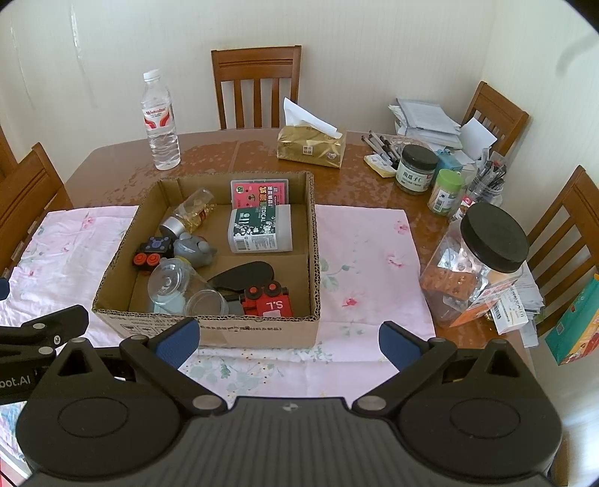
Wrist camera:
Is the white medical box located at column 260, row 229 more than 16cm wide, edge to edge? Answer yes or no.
no
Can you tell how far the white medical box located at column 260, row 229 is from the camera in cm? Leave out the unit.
35.0
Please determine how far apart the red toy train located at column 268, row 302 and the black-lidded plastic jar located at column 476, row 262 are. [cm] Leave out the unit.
22.7
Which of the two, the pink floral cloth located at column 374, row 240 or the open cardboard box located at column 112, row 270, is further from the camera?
pink floral cloth
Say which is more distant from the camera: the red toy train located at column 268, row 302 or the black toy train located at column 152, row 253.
black toy train
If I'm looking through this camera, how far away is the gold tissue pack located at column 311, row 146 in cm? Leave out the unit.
51.4
